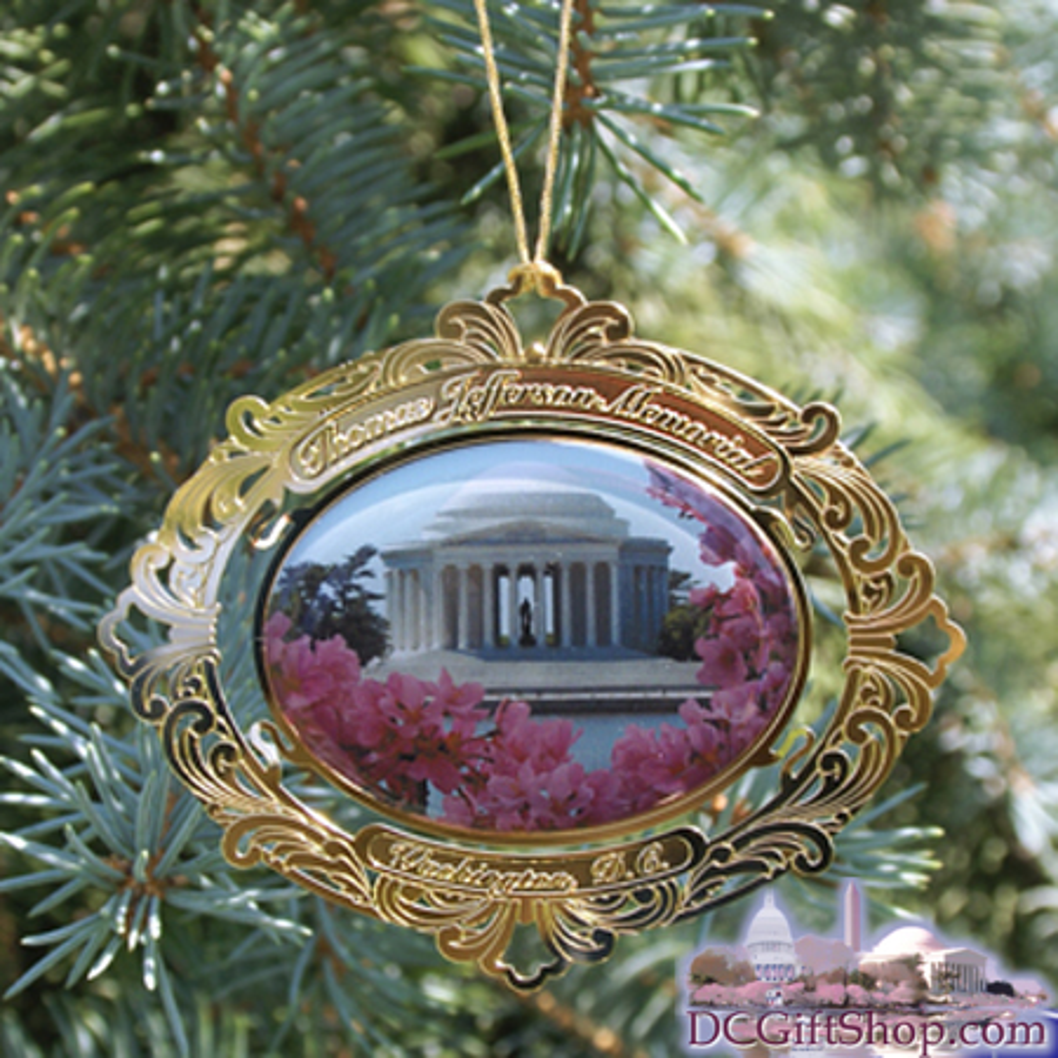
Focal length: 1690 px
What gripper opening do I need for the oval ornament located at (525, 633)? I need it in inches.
My estimate is 3.2 inches.
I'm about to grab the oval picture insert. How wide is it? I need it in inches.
The oval picture insert: about 2.0 inches.
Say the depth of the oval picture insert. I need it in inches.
Roughly 6.3 inches from the viewpoint.
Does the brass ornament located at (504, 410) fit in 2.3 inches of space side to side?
Nope.
